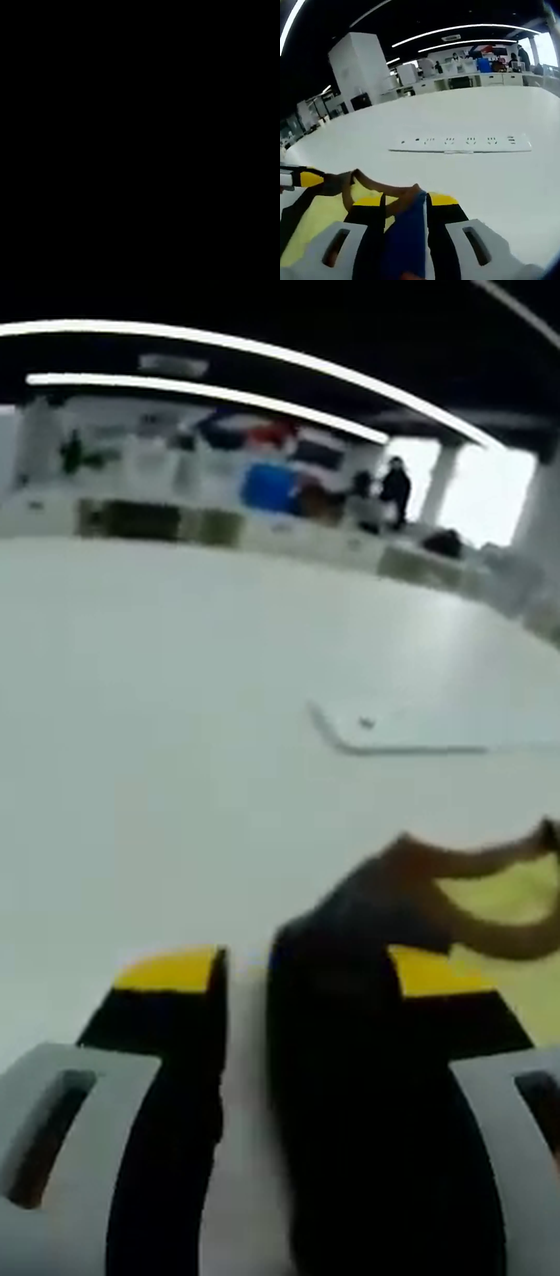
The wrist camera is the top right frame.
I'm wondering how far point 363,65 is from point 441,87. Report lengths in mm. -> 1768
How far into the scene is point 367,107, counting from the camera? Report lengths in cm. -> 237.4
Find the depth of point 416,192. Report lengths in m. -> 0.143
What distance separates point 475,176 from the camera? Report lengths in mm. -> 150
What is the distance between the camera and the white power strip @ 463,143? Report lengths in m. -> 0.221
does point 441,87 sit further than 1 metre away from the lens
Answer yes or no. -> yes
